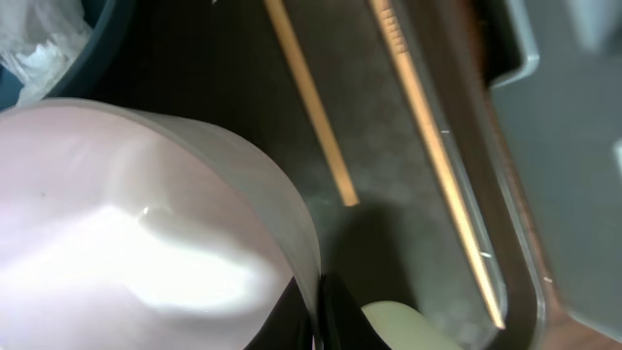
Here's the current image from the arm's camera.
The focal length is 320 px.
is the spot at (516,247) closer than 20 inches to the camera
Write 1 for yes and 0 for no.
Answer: 1
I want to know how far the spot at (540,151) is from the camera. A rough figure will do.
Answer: about 6 inches
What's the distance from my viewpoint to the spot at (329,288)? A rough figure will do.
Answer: about 3 inches
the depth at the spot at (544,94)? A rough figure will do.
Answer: about 6 inches
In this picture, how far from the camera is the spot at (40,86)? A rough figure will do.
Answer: about 5 inches
